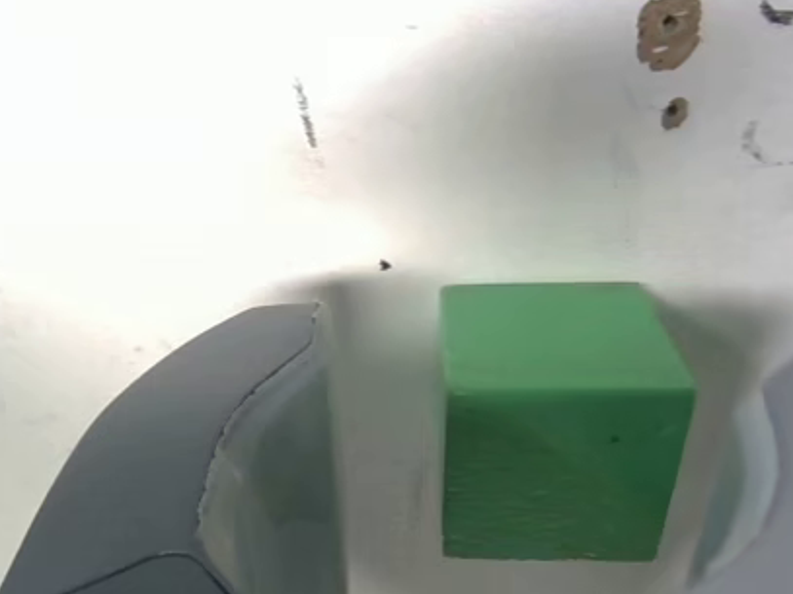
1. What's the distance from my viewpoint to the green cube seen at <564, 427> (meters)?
0.120 m from the camera.
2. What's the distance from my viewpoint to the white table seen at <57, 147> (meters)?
0.150 m from the camera.
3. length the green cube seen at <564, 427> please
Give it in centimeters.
It comes to about 5.4 cm.
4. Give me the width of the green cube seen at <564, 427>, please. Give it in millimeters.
38 mm
